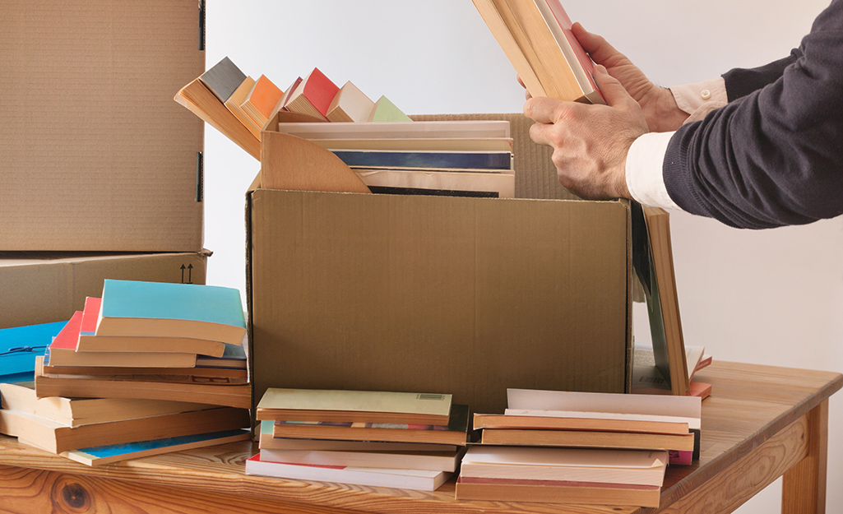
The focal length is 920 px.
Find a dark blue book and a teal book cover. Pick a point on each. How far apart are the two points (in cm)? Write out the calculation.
Dark blue book: pixel (428, 160), depth ~ 97.0 cm
Teal book cover: pixel (173, 302), depth ~ 95.6 cm
Difference in the image plane ~ 30.4 cm
Depth difference = 97.0 - 95.6 = 1.4 cm
Straight-line distance = sqrt(difference in the image plane**2 + depth difference**2) = sqrt(30.4**2 + 1.4**2) = 30.4 cm
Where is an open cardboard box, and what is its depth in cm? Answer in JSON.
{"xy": [442, 289], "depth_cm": 93.8}
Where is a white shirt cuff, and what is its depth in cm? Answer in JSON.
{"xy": [648, 170], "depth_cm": 93.1}
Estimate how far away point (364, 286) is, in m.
0.939
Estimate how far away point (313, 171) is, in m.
0.943
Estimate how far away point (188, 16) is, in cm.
129.7
